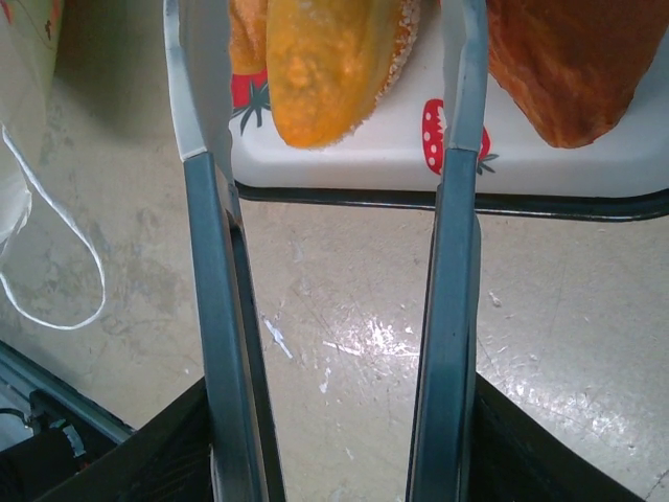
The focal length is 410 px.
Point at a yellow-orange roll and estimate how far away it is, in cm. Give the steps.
Position in the image: (324, 63)
Edges: (268, 74), (388, 74)
Apparent span = 388 − 268 = 120 px
Real span ≈ 5.2 cm
Distance from the camera = focal length × real span / apparent span = 410 × 5.2 / 120 = 17.8 cm
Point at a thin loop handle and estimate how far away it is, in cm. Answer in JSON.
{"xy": [63, 272], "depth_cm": 42.6}
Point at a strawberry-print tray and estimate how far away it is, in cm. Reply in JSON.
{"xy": [418, 158], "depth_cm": 20.1}
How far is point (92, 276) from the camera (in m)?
0.396
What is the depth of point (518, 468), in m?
0.063
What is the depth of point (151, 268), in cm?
34.0
